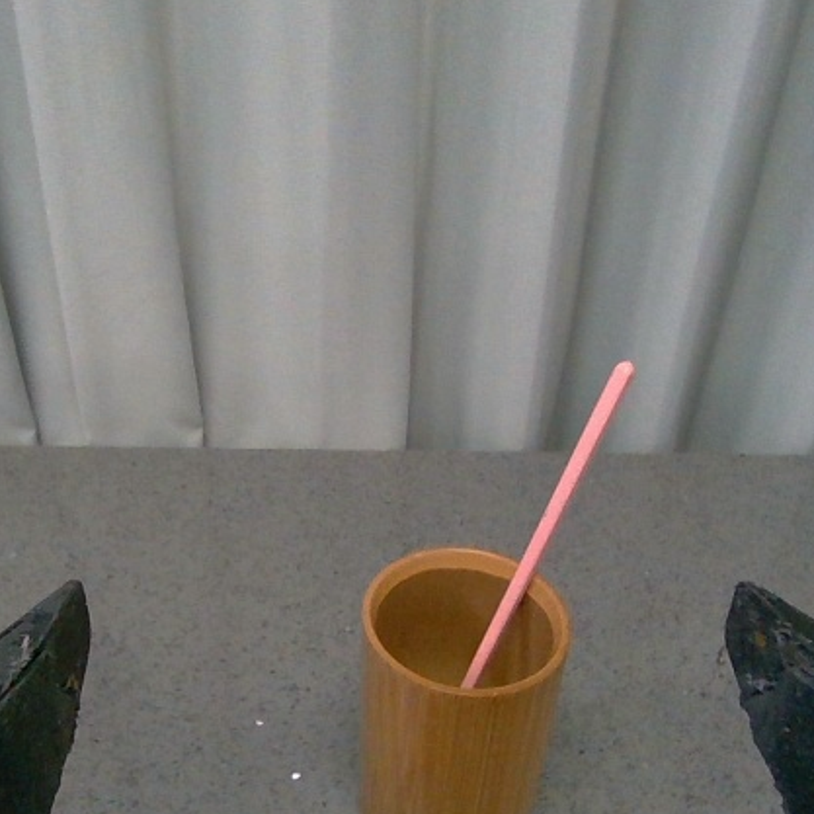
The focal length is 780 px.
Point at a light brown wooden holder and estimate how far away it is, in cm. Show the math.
Location: (451, 754)
Edge pixels: (364, 716), (553, 718)
Apparent size = sqrt((553 - 364)^2 + (718 - 716)^2) = 189 px
Actual size ≈ 7.5 cm
Distance from the camera = focal length * actual size / apparent size = 780 * 7.5 / 189 = 31.0 cm
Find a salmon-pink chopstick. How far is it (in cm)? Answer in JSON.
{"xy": [625, 369], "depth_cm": 31.1}
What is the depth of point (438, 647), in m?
0.36
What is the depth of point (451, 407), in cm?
68.0
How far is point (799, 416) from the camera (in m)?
0.65
